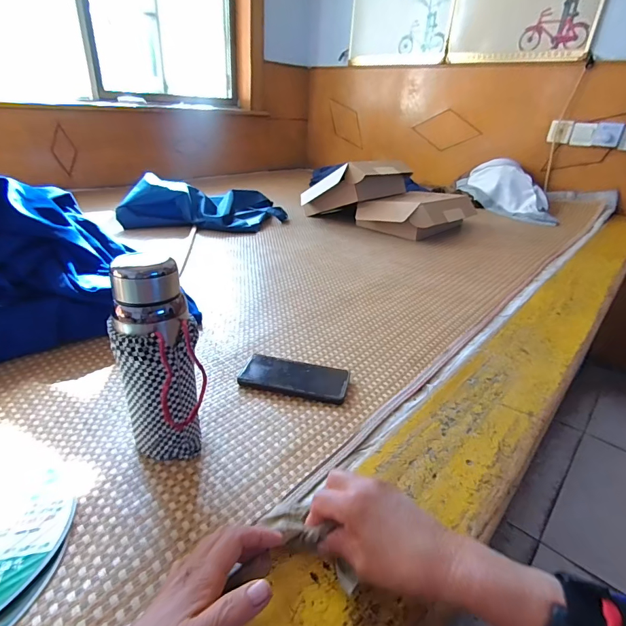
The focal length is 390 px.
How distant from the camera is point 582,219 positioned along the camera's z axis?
1583mm

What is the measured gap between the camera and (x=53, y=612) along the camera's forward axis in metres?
0.297

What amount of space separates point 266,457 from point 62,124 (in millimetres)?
1818

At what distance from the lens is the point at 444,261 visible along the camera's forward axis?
1164mm

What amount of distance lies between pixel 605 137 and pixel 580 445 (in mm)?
1267

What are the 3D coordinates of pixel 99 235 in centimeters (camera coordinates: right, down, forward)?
(-43.1, -15.6, 78.5)

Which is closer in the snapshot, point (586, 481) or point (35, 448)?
point (35, 448)

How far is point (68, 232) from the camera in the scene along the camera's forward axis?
27.72 inches

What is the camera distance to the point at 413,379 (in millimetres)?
617

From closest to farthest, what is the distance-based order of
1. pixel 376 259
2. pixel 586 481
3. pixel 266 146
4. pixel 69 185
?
pixel 376 259 < pixel 586 481 < pixel 69 185 < pixel 266 146

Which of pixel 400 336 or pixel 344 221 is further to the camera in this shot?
pixel 344 221

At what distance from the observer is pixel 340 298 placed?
34.74 inches

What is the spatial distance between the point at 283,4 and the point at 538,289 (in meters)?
2.244

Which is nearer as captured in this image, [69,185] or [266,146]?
[69,185]

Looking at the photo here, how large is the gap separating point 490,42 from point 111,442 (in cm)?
227.0

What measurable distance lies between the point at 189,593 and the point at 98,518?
176 mm

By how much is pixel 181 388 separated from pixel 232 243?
0.832 m

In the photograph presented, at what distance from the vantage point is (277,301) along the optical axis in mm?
856

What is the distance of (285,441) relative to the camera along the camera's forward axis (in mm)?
481

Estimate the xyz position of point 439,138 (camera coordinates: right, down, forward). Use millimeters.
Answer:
(675, -928, 2134)

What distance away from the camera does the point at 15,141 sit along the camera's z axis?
5.171 ft

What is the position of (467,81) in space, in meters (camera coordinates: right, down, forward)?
(0.757, -1.133, 1.975)

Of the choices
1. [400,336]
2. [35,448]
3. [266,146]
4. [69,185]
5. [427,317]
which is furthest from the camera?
[266,146]
